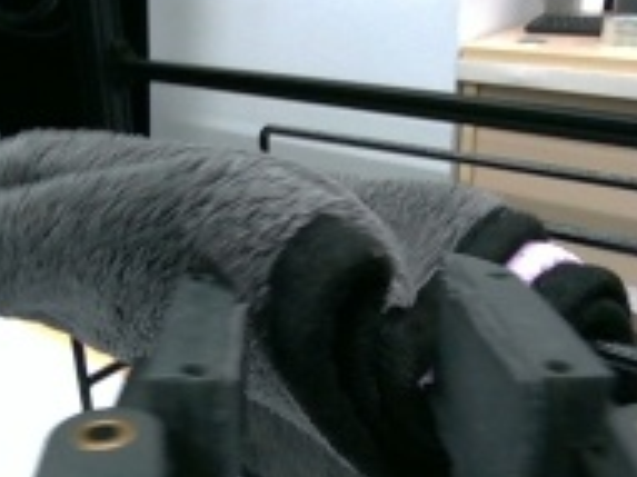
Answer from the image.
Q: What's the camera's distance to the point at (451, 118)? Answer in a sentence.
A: The image puts the point at (451, 118) at a depth of 117.2 cm.
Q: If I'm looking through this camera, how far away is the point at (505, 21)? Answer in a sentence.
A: The z-distance from the camera to the point at (505, 21) is 156.4 cm.
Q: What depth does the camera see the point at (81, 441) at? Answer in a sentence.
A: The distance from the camera to the point at (81, 441) is 6.5 cm.
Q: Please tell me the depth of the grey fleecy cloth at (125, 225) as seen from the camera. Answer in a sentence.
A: Along the camera's viewing axis, the grey fleecy cloth at (125, 225) is 13.1 cm out.
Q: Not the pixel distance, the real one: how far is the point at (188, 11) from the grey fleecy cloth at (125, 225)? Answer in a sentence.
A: The point at (188, 11) and the grey fleecy cloth at (125, 225) are 174.9 cm apart.
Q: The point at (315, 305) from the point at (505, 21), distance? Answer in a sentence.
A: The point at (315, 305) and the point at (505, 21) are 156.6 cm apart.
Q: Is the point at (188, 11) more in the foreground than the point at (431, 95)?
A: no
